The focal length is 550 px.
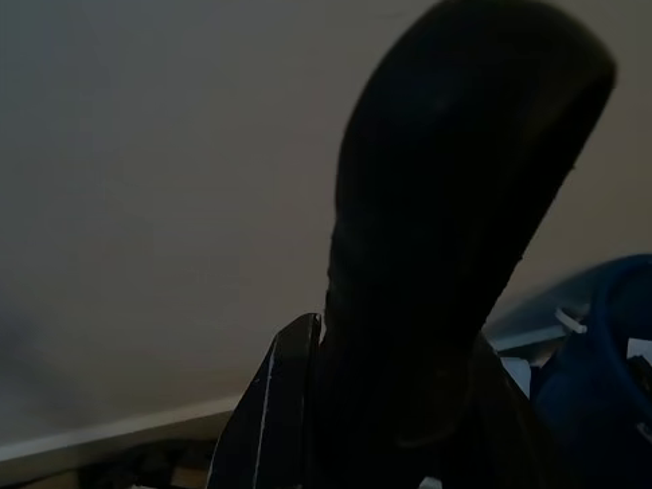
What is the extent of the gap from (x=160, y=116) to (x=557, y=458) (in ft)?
0.86

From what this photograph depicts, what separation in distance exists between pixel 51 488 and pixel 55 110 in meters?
0.47

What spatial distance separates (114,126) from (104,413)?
360 millimetres

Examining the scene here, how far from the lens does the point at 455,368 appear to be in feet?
0.24

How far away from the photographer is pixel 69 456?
1.850 feet

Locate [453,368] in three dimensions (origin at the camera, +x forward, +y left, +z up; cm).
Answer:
(7.2, -1.7, -1.6)

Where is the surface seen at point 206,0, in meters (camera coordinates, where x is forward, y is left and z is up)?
(0.244, 0.054, 0.111)

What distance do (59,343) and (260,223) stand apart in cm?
18.7

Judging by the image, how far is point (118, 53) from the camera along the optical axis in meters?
0.25

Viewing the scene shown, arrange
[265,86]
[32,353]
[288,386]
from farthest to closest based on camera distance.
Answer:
[32,353] → [265,86] → [288,386]

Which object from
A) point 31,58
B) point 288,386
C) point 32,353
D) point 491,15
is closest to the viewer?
point 491,15

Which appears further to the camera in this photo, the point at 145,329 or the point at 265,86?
the point at 145,329

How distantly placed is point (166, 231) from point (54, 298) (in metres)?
0.10

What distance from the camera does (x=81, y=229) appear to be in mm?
332

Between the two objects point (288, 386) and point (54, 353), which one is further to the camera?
point (54, 353)

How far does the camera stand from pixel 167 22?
24.7cm

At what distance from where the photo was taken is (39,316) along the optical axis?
1.263 feet

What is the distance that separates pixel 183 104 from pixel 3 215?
12.4 centimetres

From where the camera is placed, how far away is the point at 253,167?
1.089ft

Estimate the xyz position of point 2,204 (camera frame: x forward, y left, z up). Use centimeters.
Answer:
(30.0, 17.9, 2.2)

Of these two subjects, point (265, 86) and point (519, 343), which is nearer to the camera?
point (265, 86)

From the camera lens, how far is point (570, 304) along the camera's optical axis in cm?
67.0

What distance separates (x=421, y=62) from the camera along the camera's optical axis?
0.06m
